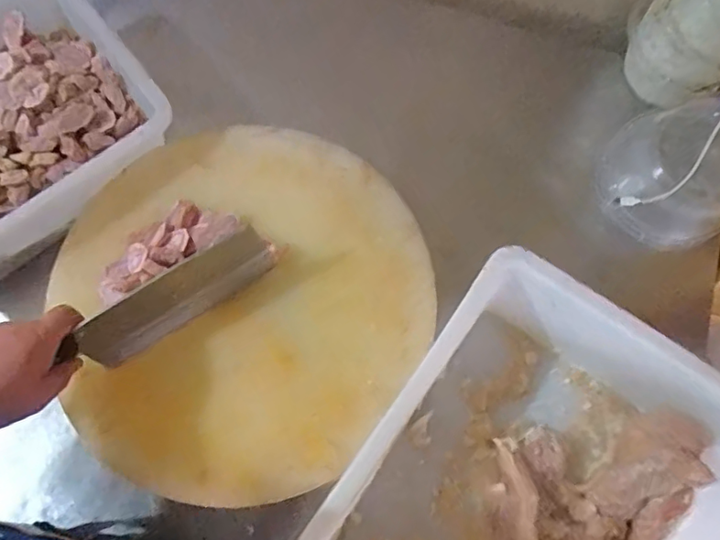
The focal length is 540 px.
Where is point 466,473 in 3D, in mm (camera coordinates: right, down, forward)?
(114, 218, 576)

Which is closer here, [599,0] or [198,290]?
[198,290]

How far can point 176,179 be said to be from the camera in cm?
62.4

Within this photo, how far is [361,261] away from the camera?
0.59m

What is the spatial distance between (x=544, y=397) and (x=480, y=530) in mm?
158

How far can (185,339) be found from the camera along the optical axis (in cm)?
55.6

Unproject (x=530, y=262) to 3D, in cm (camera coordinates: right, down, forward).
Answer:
(16.3, -0.7, 51.5)

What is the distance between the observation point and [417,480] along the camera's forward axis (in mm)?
581

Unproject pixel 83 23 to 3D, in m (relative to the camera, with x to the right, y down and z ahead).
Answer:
(-0.406, -0.363, 0.791)

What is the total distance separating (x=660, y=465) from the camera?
491mm

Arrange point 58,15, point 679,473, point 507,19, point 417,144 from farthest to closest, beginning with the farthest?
point 417,144, point 507,19, point 58,15, point 679,473

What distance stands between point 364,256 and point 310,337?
4.14 inches

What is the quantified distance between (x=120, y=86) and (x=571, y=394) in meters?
0.63

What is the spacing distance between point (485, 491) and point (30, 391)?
1.450 ft

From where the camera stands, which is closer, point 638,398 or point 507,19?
point 638,398

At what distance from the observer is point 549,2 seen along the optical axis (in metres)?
0.79

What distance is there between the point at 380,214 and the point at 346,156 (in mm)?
81

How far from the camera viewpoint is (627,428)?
1.901 feet

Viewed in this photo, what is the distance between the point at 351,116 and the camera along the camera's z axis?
0.98 m

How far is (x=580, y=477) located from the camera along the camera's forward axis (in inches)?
22.58

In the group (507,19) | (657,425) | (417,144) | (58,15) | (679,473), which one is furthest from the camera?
(417,144)

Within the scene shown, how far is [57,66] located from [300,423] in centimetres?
48.8

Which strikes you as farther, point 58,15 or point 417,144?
point 417,144
